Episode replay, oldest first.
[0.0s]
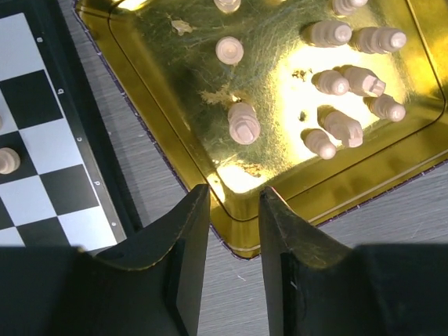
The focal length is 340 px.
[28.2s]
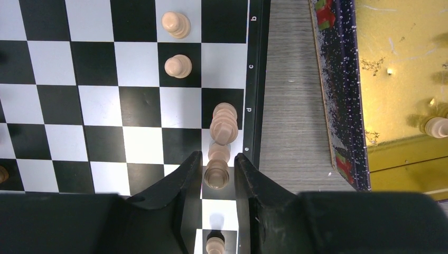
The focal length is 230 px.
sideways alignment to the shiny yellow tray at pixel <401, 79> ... 14 centimeters right
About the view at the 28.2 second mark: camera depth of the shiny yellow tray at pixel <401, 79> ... 17 centimeters
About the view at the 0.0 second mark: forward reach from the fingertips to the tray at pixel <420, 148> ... 6 centimeters
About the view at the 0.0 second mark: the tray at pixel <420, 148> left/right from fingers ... 12 centimeters right
